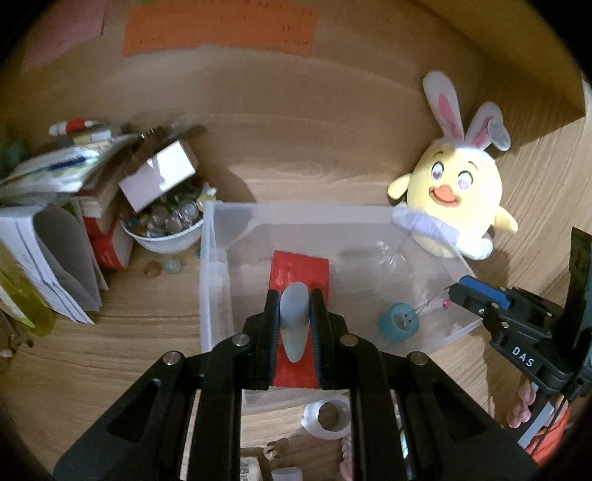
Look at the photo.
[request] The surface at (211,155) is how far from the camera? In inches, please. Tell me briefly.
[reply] Maybe 9.7in.
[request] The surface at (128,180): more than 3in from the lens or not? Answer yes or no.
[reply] yes
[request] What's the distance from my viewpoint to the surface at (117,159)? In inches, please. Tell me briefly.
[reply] Looks like 6.2in.
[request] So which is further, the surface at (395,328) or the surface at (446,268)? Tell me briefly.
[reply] The more distant is the surface at (446,268).
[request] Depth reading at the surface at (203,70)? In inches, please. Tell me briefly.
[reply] Estimated at 6.8in.
